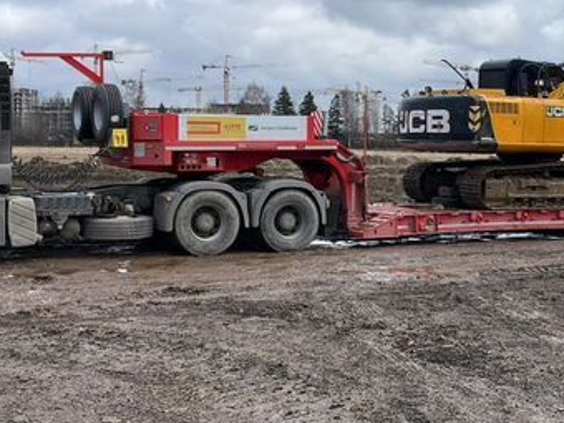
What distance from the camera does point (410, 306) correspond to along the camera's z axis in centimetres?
962

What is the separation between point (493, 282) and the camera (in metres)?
11.2

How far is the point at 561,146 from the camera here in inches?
624

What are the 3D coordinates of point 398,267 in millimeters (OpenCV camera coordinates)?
(1576, 759, 12467)

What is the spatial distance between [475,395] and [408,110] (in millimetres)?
10377

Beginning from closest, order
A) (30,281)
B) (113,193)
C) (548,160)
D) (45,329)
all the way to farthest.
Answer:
(45,329)
(30,281)
(113,193)
(548,160)

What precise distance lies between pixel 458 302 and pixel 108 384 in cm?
432

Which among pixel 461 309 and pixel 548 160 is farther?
pixel 548 160

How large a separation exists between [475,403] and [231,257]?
751cm

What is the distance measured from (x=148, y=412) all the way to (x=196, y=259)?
7.20 meters

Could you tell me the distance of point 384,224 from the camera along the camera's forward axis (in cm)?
1476

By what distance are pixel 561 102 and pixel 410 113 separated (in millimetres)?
2641

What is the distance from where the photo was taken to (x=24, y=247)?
14.2 meters

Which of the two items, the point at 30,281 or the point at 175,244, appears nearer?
the point at 30,281

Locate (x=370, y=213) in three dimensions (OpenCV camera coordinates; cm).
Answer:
(148, 3, 1538)

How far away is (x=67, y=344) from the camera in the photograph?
8.01 m

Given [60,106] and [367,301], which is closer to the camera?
[367,301]

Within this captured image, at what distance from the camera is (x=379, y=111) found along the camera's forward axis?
885 inches

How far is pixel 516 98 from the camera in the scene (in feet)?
50.4

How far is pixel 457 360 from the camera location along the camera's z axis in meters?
7.36

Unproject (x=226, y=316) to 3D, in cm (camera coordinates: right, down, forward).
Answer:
(-53, 101, 917)

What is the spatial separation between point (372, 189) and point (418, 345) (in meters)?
18.8

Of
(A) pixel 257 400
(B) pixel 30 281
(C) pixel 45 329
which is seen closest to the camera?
(A) pixel 257 400
